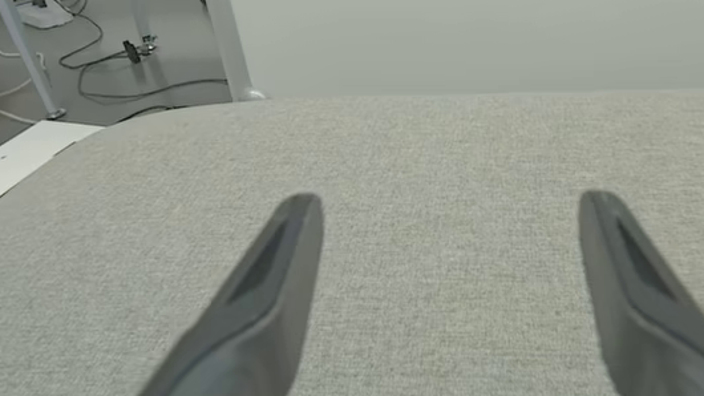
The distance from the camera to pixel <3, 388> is 28.6 cm.
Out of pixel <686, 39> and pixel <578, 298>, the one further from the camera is pixel <686, 39>.
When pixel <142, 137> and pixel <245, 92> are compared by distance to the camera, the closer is pixel <142, 137>.
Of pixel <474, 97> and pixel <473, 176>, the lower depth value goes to pixel <473, 176>.
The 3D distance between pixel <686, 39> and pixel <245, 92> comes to 49.2 cm.
